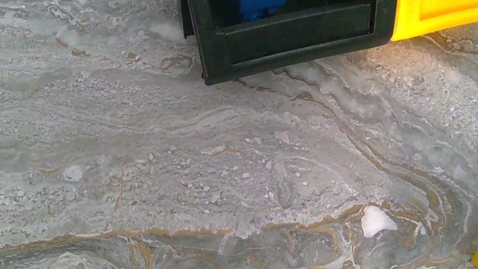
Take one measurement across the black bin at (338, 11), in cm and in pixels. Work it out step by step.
Real span ~ 12.8 cm
Opposite edges: (182, 23), (393, 23)
Span in pixels = 393 - 182 = 211 px
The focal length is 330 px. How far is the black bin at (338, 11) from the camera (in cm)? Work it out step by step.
Depth = focal length * real span / span in pixels = 330 * 12.8 / 211 = 20.0 cm
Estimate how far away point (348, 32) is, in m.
0.196
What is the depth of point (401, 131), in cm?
21.8
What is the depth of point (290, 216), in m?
0.193
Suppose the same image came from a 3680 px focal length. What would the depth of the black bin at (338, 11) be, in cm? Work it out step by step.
Depth = focal length * real span / span in pixels = 3680 * 12.8 / 211 = 223.2 cm
